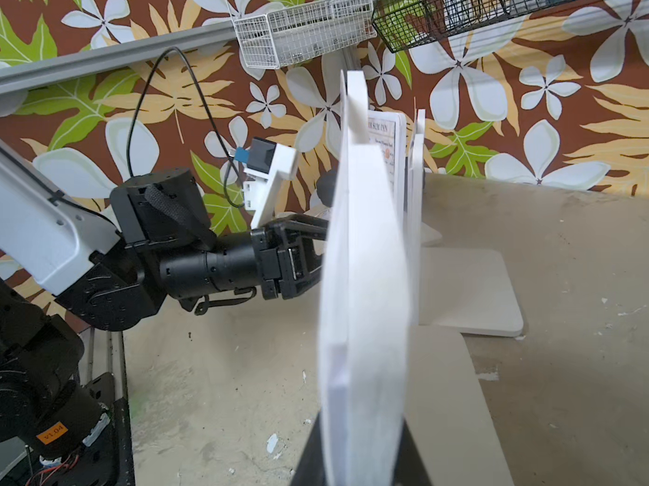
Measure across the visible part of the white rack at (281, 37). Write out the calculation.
True size ≈ 29.3 cm
Edge pixels: (235, 35), (373, 26)
Apparent size = √((373 - 235)² + (35 - 26)²) = 138 px
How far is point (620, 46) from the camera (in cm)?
45.0
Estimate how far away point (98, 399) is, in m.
0.430
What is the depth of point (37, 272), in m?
0.284
